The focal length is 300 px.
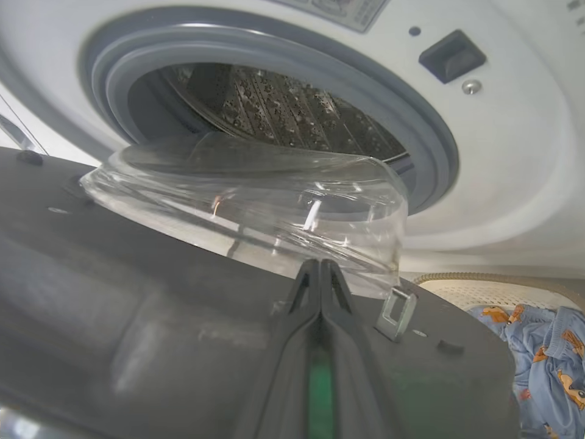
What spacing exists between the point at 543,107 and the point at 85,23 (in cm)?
24.3

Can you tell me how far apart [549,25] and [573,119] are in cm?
5.9

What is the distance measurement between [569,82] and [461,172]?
0.338 ft

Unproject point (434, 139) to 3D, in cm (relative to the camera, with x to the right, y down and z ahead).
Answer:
(8.7, -4.9, 18.1)

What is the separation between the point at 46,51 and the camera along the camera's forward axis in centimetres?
20.7

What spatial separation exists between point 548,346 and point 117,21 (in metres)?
0.559

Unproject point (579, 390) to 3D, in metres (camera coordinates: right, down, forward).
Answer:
(0.342, 0.205, 0.324)

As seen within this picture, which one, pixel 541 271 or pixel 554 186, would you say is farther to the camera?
pixel 541 271

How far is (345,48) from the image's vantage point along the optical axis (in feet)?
0.454

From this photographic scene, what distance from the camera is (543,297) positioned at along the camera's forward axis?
1.231ft

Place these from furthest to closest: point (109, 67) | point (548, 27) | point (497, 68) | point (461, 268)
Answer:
point (461, 268) → point (109, 67) → point (497, 68) → point (548, 27)

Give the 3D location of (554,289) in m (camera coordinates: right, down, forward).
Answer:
(0.321, 0.086, 0.343)

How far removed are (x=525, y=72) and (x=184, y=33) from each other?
16.2 cm

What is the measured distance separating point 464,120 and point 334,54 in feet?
0.260

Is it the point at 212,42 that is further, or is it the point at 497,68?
the point at 212,42

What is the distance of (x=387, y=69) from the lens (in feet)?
0.468

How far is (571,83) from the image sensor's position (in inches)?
4.27

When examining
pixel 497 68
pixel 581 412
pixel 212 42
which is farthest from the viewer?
pixel 581 412

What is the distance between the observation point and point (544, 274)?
0.355 metres

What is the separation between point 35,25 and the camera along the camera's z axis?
0.181 meters

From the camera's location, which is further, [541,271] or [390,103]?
[541,271]

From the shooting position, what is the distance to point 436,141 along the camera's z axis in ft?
0.594

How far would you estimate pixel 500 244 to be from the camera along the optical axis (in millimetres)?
307
